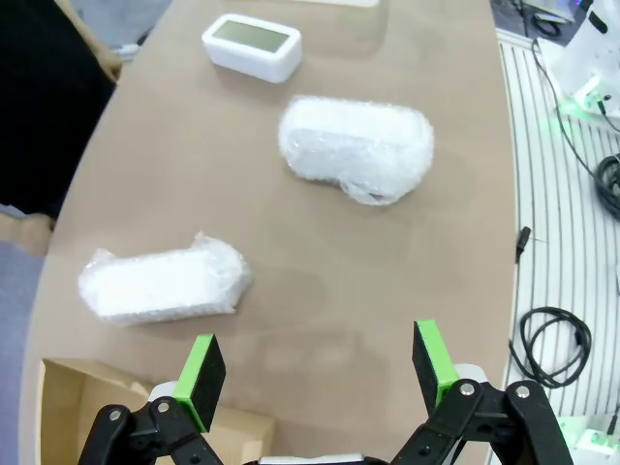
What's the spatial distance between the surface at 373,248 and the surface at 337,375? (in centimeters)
14.1 centimeters

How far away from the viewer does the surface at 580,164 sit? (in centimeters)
54.9 centimeters

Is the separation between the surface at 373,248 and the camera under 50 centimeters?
yes

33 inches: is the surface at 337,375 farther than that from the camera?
no

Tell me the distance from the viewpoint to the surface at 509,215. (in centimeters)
38.4 centimeters

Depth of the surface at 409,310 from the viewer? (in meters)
0.358 meters

